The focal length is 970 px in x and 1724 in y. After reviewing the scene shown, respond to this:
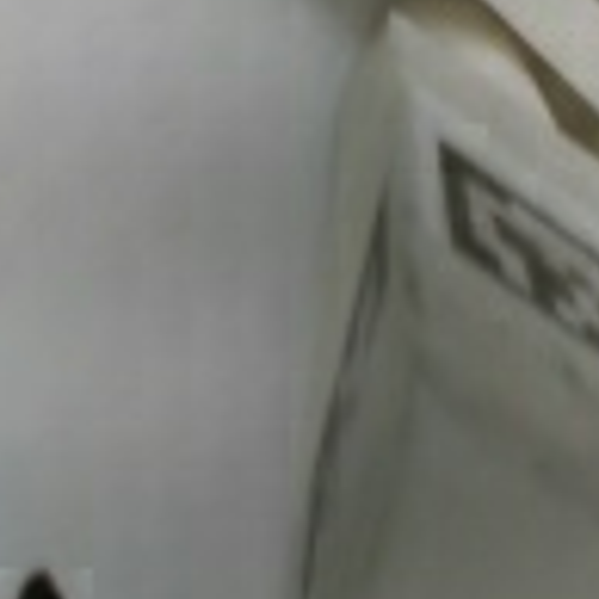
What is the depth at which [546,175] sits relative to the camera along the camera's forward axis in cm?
9.0

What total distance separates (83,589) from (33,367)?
0.022 meters

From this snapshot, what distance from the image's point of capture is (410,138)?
0.260 ft

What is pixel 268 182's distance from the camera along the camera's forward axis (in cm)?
14.7

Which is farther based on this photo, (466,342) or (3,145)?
(3,145)

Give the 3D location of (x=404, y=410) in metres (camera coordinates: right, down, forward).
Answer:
(0.006, 0.004, 0.058)

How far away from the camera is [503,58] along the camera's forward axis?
4.71 inches

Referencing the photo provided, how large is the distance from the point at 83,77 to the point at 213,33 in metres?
0.019

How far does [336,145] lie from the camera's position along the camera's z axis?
145 millimetres

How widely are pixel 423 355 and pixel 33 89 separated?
102 mm

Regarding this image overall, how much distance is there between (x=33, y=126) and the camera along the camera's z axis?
14.8 cm

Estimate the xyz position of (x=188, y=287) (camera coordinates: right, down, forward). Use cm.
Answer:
(-1.7, -0.1, 15.1)

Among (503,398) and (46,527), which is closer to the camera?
(503,398)

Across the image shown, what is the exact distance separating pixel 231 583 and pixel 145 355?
0.025m

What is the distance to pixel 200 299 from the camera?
15.1cm

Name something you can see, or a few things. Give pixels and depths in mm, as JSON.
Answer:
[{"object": "leg", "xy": [534, 410], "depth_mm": 58}]

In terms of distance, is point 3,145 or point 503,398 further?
point 3,145

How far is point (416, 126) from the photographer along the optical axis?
3.24 inches
